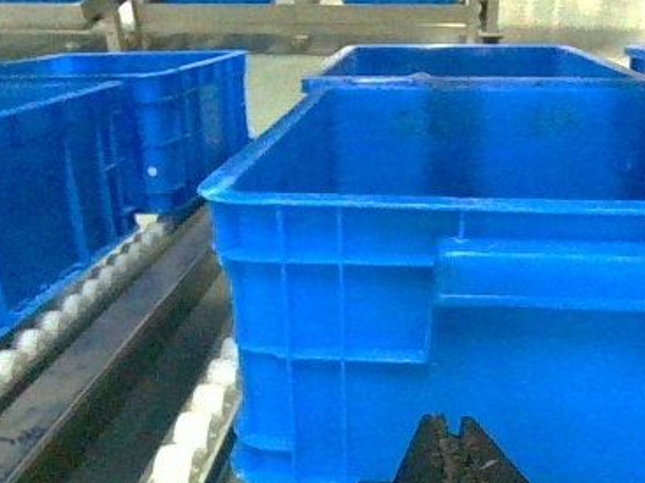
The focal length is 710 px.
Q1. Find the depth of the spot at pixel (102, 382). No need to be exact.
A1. The camera is 20 in from the spot at pixel (102, 382).

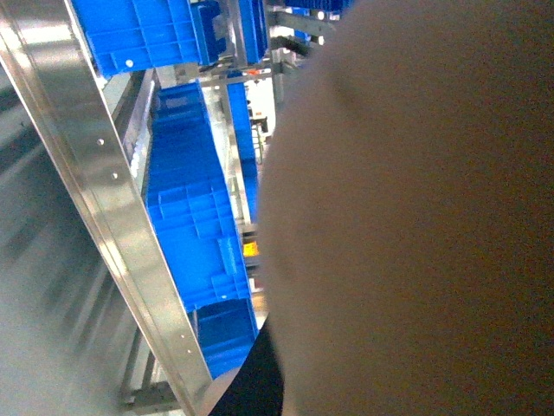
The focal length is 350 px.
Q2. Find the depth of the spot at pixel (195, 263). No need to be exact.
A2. The camera is 29 in from the spot at pixel (195, 263).

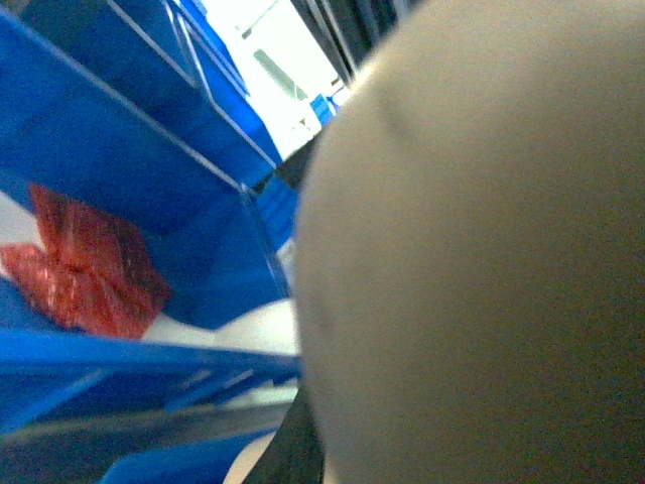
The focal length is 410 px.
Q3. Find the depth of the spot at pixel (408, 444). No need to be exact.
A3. The camera is 2 in from the spot at pixel (408, 444).

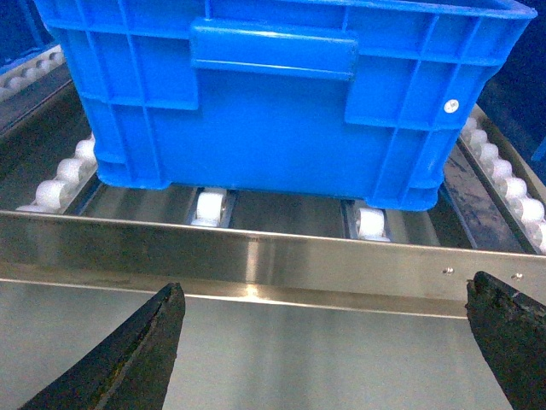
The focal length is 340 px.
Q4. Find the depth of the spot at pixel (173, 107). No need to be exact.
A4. The camera is 10 in from the spot at pixel (173, 107).

